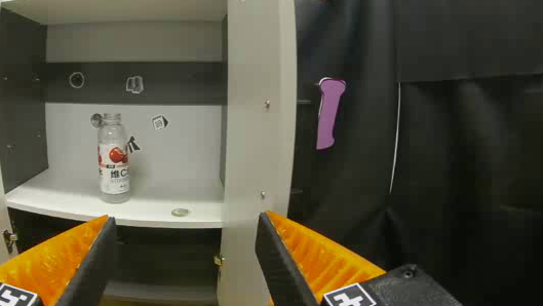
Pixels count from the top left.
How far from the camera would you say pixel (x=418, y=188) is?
That's 117.7 centimeters.
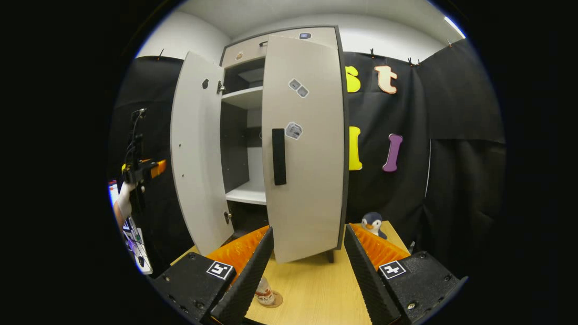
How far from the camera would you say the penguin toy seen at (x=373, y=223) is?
That's 55.2 centimeters.
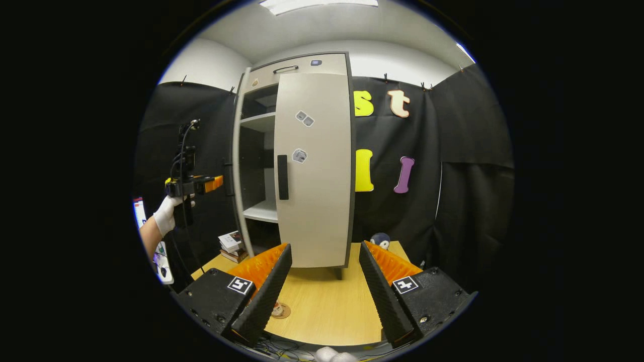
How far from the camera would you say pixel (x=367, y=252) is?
That's 12.2 centimeters.
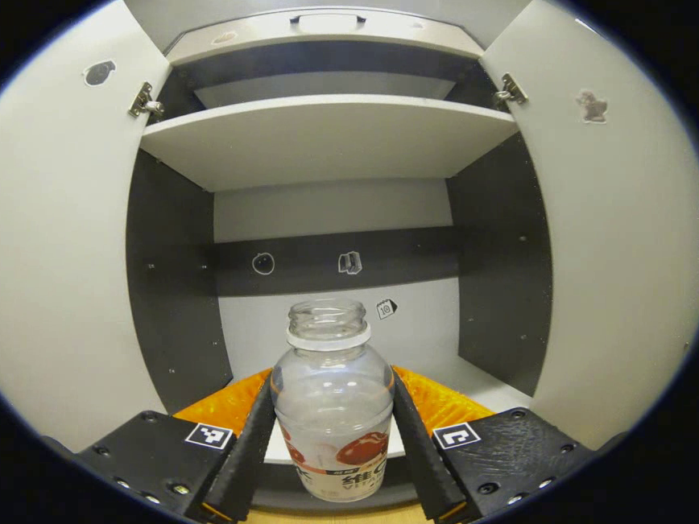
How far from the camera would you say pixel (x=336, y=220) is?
That's 45.2 centimeters.
